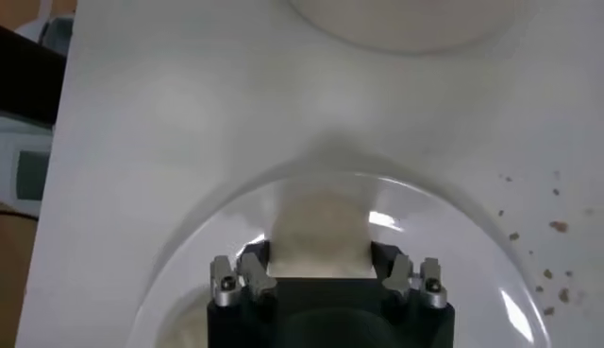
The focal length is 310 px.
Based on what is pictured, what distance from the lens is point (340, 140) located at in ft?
0.90

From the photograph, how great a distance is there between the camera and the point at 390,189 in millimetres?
250

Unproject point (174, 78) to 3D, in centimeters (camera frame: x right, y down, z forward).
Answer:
(-11.9, -8.9, 28.2)

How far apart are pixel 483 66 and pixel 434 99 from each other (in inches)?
2.29

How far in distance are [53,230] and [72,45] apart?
167 mm

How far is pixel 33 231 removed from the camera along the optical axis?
102.7cm

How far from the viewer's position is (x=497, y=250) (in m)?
0.24

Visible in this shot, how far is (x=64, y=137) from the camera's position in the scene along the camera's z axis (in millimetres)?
271

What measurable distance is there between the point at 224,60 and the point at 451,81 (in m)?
0.21

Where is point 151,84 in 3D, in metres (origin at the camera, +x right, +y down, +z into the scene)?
(-0.139, -0.084, 0.281)

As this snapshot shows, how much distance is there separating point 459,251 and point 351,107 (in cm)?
14.9

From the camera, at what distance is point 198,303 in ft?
0.77

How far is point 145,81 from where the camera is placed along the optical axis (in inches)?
11.08

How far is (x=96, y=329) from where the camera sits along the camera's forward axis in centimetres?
24.7

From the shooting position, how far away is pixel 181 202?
10.40 inches

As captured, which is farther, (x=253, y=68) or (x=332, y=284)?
(x=253, y=68)

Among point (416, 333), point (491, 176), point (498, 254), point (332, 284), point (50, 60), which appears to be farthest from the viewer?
point (50, 60)

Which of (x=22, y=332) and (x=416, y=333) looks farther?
(x=22, y=332)

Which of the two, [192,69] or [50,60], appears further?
[50,60]

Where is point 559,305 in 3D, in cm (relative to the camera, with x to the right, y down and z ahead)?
(20.7, 10.4, 25.3)

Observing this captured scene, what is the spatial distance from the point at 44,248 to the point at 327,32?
30.7cm

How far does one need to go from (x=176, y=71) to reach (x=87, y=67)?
0.08 m

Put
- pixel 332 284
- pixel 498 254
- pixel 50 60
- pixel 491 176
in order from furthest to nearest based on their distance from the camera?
pixel 50 60 → pixel 491 176 → pixel 498 254 → pixel 332 284
